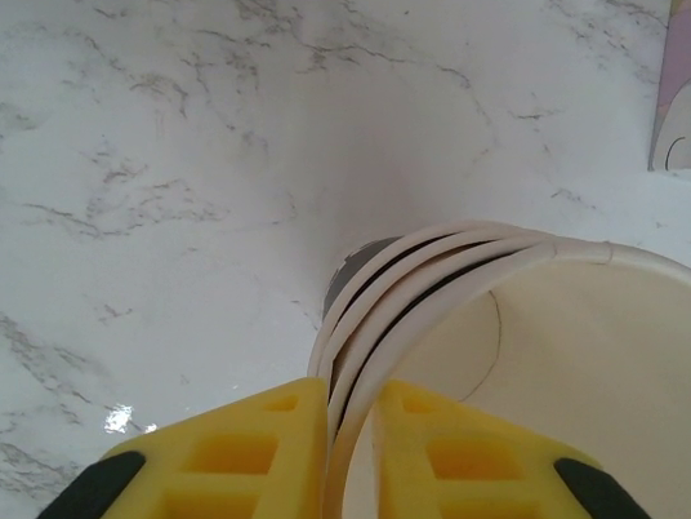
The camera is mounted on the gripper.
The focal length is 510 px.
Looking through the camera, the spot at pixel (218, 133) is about 22 centimetres away.
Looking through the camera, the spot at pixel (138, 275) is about 23 centimetres away.
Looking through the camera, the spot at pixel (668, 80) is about 24 centimetres away.
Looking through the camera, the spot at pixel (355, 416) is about 8 centimetres away.
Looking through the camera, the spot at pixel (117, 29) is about 21 centimetres away.
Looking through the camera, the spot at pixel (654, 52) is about 24 centimetres away.
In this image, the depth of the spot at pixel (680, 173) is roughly 24 centimetres.
